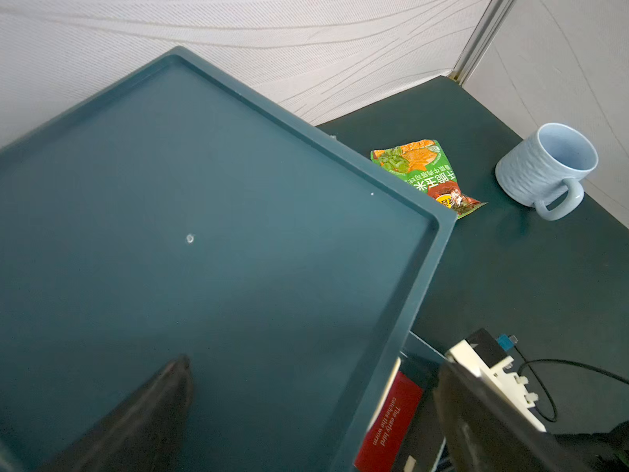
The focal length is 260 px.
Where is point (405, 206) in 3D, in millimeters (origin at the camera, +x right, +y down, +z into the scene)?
(50, -15, 145)

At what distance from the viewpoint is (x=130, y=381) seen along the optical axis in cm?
9.9

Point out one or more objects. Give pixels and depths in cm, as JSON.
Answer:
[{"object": "cabinet", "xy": [187, 204], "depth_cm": 13.3}]

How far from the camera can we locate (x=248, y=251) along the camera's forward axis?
0.126 m

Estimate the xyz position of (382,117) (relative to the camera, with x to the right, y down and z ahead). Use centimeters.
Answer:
(12.9, -21.1, 49.8)

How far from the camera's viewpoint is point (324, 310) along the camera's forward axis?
0.118 meters

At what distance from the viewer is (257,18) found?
12.03 inches

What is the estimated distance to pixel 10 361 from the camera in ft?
0.318

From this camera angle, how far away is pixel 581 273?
0.397 meters

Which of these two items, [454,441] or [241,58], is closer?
[454,441]

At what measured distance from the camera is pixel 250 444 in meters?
0.096

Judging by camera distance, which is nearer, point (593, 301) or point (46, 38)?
point (46, 38)

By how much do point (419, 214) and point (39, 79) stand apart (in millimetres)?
353

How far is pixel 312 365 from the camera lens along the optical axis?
0.108m

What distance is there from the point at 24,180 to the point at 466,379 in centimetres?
20.4

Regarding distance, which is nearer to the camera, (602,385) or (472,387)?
(472,387)

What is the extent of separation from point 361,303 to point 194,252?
0.263ft

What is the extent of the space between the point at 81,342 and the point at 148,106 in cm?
12.3
